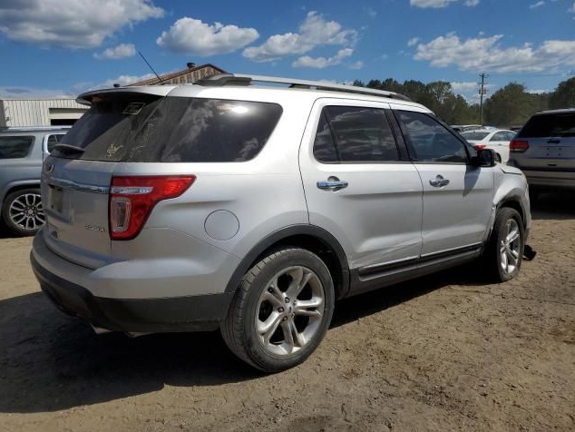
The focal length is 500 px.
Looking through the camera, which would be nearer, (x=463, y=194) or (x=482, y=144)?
(x=463, y=194)

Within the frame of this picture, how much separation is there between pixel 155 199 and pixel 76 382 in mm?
1391

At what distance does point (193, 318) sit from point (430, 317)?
2.17 meters

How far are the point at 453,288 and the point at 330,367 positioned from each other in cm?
210

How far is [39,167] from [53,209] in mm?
5110

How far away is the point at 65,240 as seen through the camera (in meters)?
3.04

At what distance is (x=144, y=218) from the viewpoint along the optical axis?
2604 millimetres

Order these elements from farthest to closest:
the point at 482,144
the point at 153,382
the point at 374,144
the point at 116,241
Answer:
the point at 482,144 > the point at 374,144 > the point at 153,382 > the point at 116,241

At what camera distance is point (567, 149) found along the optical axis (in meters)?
8.41

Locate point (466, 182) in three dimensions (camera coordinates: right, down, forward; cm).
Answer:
(155, -29, 438)

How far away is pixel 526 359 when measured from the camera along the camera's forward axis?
10.9 ft

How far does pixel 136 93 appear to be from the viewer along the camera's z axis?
2.93 meters

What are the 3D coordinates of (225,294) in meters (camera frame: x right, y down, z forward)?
(-0.35, 0.44, 2.81)

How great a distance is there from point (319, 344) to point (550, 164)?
6.96 meters

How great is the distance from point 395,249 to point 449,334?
75cm

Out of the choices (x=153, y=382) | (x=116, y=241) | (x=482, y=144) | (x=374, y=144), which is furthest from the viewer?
(x=482, y=144)

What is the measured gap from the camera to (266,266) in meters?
2.96

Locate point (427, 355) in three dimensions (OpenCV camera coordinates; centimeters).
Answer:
(95, 94, 342)

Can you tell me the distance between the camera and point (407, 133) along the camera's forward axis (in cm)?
400

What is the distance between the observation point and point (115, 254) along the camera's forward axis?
266 centimetres

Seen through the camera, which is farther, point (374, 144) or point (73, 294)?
point (374, 144)

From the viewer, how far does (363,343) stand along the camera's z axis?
11.9 ft

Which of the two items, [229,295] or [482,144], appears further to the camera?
[482,144]
